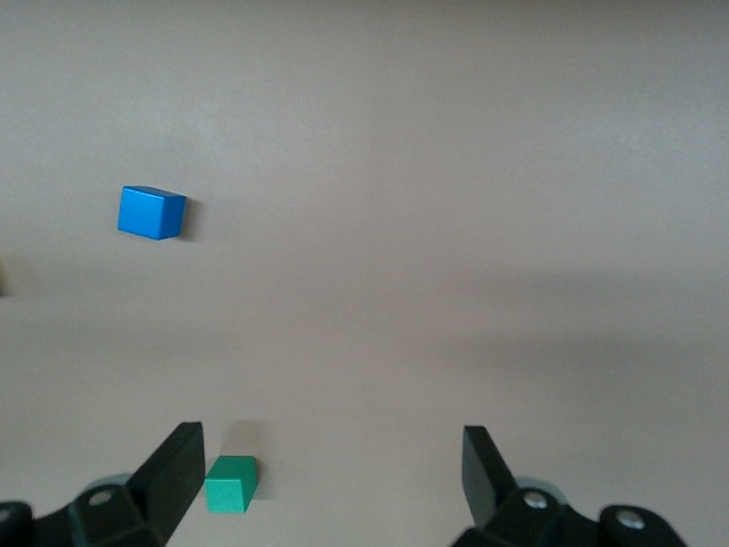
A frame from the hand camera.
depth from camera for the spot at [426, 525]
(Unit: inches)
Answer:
Approximately 23.4in.
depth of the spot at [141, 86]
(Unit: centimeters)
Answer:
Approximately 50.5cm.
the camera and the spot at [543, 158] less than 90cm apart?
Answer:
Yes.
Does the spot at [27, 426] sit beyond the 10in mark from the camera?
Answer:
Yes.
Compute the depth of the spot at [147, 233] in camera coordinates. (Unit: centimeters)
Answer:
Approximately 48.8cm.
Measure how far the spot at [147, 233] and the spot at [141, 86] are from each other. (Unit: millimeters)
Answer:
Approximately 173mm.
